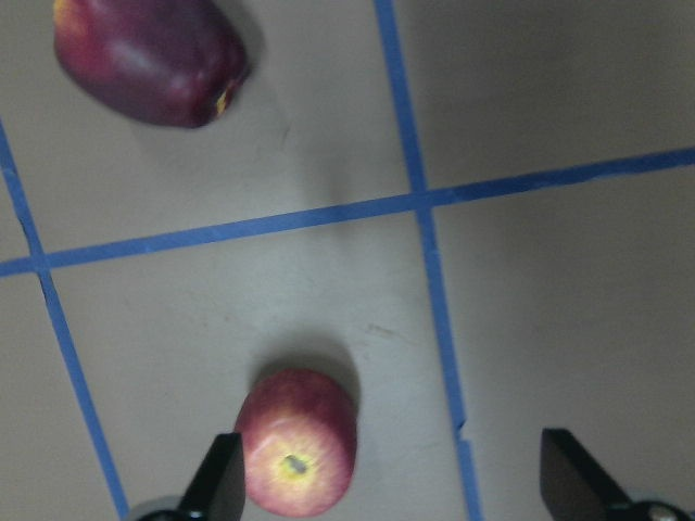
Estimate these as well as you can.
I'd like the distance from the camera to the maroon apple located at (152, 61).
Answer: 22.7cm
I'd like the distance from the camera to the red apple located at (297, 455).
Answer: 26.8cm
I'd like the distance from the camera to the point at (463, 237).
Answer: 29.3cm
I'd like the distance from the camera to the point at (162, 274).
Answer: 30.6cm
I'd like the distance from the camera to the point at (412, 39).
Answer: 26.9cm
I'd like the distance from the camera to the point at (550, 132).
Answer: 27.7cm
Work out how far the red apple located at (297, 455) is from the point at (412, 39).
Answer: 23.0cm
